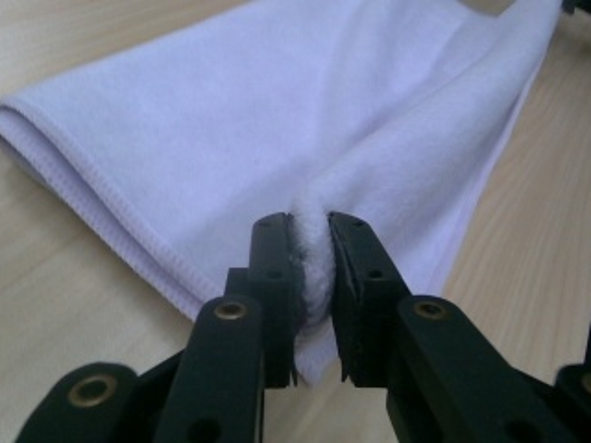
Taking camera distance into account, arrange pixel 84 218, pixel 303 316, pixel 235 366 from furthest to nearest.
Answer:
pixel 84 218 > pixel 303 316 > pixel 235 366

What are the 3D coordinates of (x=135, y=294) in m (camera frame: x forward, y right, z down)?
(0.149, -0.061, 0.028)

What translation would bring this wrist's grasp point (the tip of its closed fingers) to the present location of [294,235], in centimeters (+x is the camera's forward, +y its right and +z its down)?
(-1.3, -0.3, -0.4)

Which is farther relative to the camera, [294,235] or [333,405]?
[333,405]

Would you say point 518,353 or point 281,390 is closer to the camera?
point 281,390

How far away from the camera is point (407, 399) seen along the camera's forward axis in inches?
2.70

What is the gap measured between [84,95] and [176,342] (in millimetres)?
105

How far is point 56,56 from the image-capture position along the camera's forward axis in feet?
0.670

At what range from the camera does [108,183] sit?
128 millimetres

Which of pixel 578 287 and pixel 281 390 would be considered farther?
pixel 578 287

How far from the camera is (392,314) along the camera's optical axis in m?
0.075

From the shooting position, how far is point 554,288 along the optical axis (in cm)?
22.2

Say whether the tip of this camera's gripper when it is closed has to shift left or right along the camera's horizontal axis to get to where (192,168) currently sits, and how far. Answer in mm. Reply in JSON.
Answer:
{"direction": "left", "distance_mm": 46}

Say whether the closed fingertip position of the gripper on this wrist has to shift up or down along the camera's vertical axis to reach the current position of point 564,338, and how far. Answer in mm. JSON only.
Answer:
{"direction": "down", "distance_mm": 50}

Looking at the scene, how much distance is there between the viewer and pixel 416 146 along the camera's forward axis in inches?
6.30

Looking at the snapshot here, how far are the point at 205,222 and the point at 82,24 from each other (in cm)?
16.4

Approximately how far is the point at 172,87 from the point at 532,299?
0.208 m

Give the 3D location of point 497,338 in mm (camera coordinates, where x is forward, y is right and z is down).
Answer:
(190, 93, 54)

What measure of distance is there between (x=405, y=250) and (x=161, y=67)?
14.2cm

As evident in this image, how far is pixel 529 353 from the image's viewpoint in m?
0.192

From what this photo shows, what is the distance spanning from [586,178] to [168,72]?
0.290 metres

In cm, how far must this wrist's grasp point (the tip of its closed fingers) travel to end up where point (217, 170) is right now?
7.5

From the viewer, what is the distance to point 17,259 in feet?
0.465

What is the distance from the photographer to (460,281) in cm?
20.4

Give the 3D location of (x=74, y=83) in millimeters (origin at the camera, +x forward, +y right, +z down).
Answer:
(156, -90, -56)

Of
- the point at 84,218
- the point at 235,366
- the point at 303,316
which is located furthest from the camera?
the point at 84,218

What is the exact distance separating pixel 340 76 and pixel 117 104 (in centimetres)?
13.1
